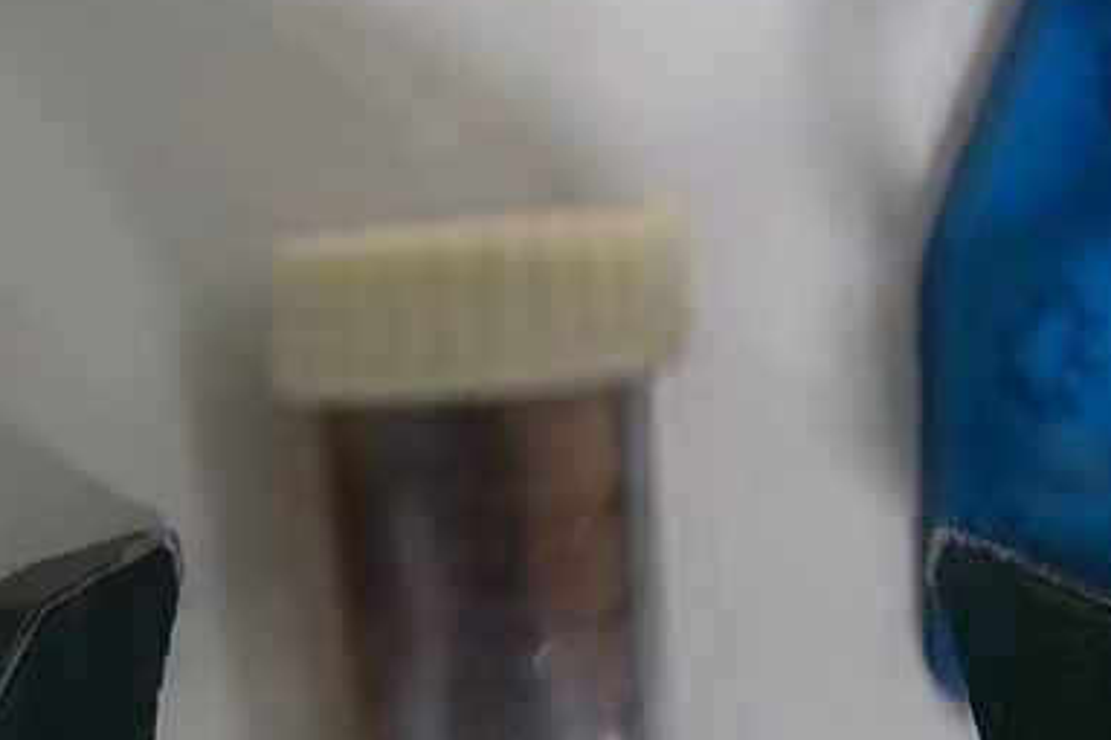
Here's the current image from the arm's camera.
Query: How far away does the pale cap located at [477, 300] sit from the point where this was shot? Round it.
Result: Approximately 9 cm.
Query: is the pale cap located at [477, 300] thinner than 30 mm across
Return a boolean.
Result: True
